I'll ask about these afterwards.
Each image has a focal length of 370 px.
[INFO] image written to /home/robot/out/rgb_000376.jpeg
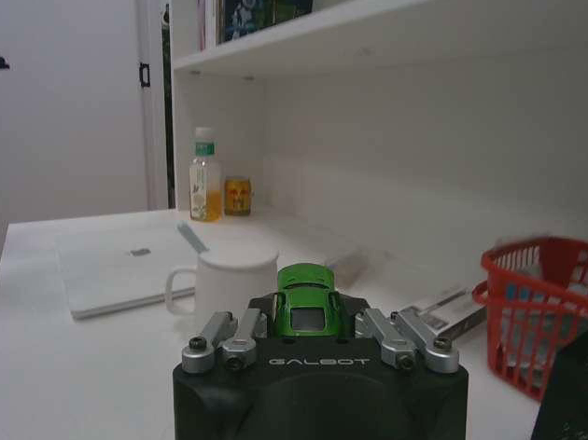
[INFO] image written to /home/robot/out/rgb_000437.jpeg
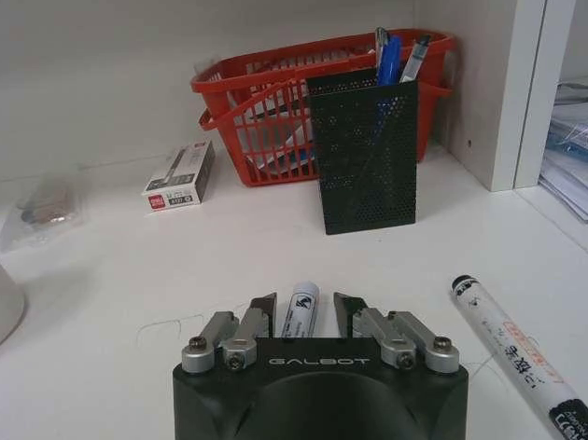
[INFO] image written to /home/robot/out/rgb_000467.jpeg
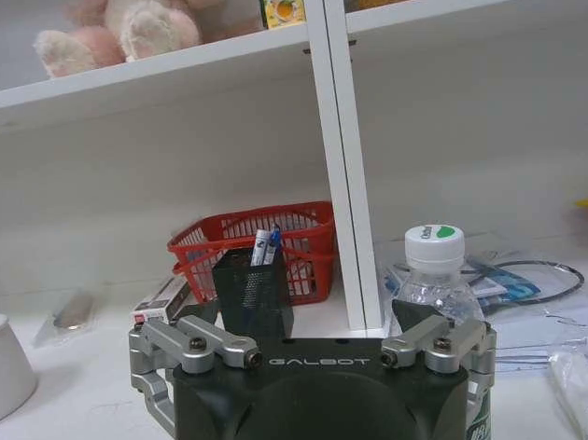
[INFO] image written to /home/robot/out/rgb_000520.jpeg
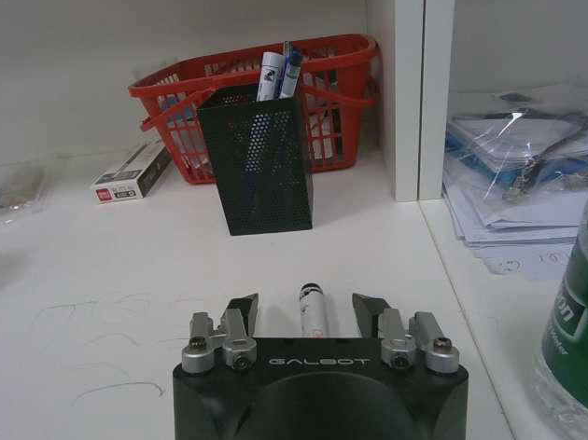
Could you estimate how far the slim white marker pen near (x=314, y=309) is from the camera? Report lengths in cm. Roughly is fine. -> 21cm.
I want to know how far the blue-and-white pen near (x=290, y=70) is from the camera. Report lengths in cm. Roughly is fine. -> 24cm.
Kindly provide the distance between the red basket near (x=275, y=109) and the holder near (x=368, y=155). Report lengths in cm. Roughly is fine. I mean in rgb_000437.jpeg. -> 11cm.
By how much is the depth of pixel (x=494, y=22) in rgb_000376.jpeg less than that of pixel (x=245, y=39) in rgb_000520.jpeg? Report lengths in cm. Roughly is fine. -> 14cm.
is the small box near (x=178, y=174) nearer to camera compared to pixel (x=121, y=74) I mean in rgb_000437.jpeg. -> Yes.
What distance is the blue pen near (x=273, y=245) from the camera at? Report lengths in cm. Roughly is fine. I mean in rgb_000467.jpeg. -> 39cm.
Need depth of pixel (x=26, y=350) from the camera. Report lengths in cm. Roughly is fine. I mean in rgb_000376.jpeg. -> 35cm.
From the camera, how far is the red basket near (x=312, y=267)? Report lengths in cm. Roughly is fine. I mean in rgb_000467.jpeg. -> 50cm.
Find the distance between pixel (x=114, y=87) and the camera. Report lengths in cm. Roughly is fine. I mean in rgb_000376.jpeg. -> 200cm.
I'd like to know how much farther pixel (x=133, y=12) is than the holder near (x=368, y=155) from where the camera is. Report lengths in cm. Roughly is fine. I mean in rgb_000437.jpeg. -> 18cm.
